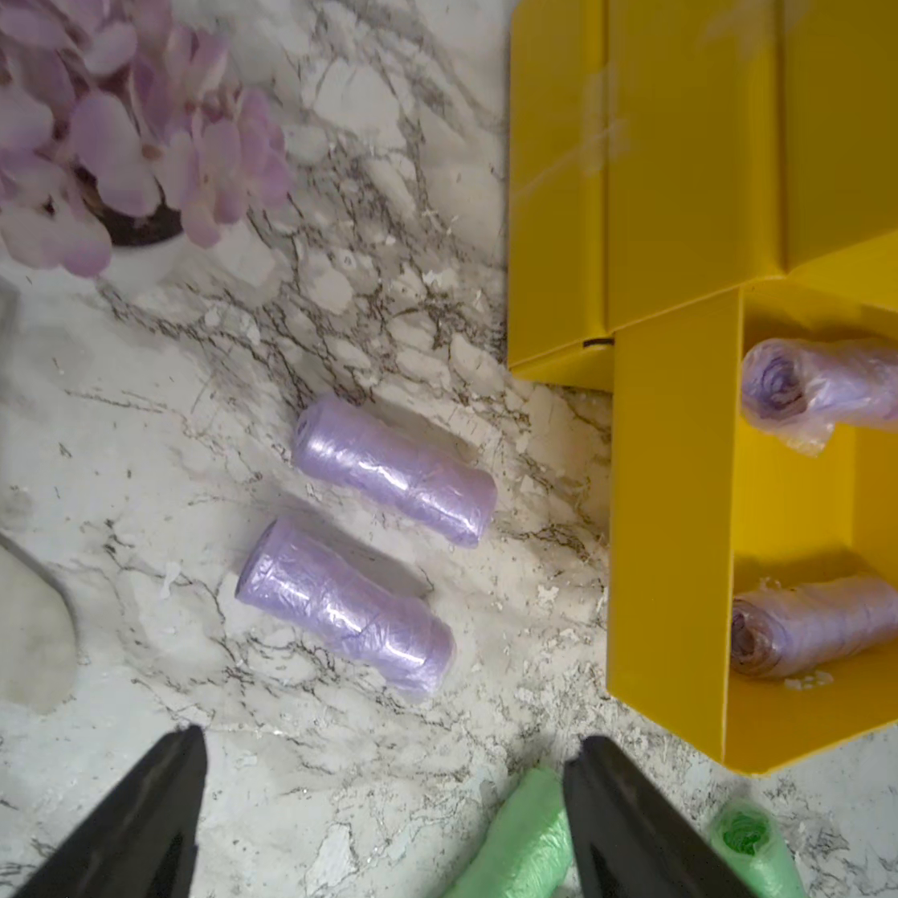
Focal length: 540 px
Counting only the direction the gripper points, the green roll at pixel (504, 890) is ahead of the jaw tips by 0.08 m.
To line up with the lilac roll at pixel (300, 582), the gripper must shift left.
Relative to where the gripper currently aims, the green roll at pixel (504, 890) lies 0.06 m to the right and 0.20 m down.
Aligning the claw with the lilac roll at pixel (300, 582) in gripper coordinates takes 0.03 m to the left and 0.06 m down.
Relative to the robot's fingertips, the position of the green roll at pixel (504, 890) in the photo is lower.
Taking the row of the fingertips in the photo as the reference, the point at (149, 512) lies above it.
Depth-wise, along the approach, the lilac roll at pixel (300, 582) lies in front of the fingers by 0.12 m.
